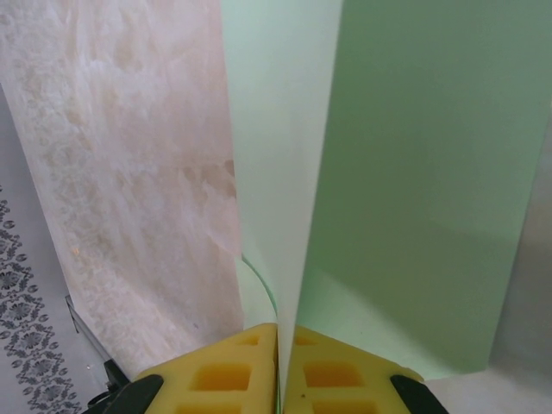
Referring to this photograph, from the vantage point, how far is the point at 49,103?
0.30m

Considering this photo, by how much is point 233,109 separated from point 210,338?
14.0 cm

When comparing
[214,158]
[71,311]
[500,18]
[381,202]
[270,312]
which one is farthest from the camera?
[71,311]

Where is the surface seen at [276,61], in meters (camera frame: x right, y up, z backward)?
(0.000, 0.039, -0.089)

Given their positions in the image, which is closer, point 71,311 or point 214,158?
point 214,158

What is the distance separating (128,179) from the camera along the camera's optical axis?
0.22 meters

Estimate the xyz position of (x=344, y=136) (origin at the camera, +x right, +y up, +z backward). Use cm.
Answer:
(1.6, 1.7, -7.9)

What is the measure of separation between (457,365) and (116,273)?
0.29 m

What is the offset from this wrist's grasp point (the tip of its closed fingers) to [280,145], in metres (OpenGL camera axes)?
(0.001, 0.054, -0.003)

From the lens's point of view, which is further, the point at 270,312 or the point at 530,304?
the point at 270,312

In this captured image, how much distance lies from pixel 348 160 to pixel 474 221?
1.16 inches

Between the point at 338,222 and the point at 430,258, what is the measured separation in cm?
2.3

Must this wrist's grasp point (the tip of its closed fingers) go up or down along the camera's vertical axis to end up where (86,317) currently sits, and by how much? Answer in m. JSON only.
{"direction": "down", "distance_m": 0.121}

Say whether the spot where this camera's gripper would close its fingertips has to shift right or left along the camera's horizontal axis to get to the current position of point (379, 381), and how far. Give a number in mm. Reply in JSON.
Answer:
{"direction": "right", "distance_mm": 18}

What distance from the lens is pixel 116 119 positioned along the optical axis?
20.4cm

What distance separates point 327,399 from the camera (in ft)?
0.19

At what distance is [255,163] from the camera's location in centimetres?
10.9

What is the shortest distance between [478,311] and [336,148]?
48 mm

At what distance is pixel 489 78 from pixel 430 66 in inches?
0.41

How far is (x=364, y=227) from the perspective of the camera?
8.2 cm

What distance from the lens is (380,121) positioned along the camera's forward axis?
7.3 cm

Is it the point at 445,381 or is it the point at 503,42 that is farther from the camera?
the point at 445,381

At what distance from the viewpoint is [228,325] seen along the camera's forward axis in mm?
177

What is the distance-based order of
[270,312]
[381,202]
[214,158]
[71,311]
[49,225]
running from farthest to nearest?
[71,311] > [49,225] > [214,158] > [270,312] > [381,202]

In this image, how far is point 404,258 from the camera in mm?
78

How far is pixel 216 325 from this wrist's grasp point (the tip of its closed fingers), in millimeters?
104

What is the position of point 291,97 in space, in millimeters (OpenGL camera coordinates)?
(4, 29, -88)
